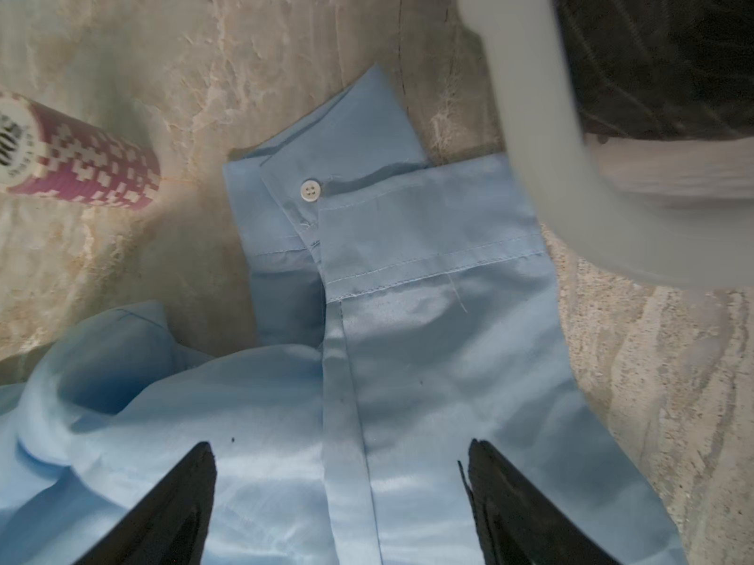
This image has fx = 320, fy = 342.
the pale button at (310, 189) relative to the jaws, all three axes please
left: 0.014 m, up: 0.049 m, forward: 0.118 m
Which way is the fabric at (413, 358), left or right of the gripper jaws?
right
how far ahead of the gripper tips is the fabric at (413, 358) along its axis
0.053 m
